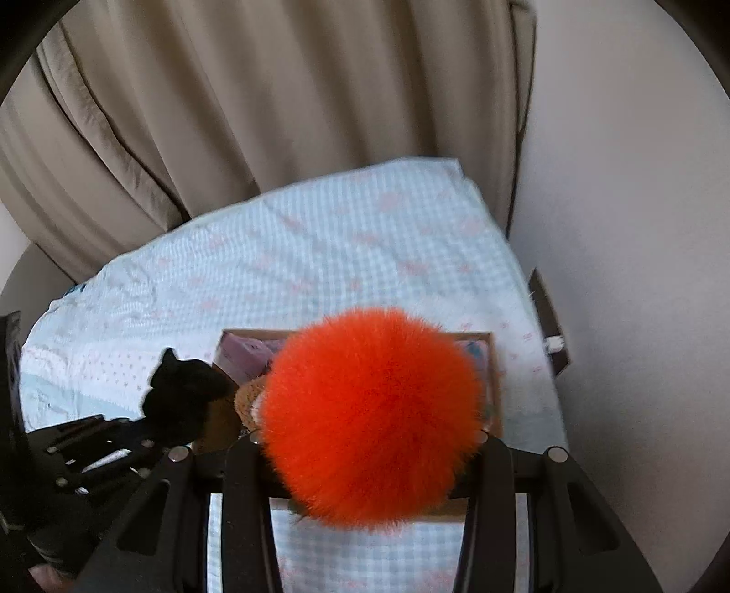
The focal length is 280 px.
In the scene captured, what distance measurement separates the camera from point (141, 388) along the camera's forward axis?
1.294 feet

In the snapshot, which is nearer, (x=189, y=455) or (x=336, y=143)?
(x=189, y=455)

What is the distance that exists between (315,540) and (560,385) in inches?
20.72

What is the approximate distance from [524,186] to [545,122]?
208 millimetres

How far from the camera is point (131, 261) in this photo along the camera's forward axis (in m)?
0.673

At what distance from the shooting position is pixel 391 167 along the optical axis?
1.698 ft

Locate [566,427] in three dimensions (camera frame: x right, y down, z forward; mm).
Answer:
(404, 237, 422)

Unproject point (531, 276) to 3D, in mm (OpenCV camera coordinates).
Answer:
(414, -83, 612)

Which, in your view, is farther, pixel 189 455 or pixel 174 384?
pixel 174 384

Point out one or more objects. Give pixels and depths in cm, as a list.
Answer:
- orange pompom (372,419): 6.8 cm

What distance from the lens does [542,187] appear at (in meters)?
0.482

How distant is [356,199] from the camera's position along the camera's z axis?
500mm

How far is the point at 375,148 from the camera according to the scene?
627 millimetres

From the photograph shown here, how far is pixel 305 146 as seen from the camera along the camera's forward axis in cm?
61.0

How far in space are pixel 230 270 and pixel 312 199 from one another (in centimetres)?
21.4

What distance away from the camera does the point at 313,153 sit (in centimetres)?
62.3

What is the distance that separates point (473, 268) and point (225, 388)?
0.359m

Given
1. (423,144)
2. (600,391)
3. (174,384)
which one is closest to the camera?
(174,384)
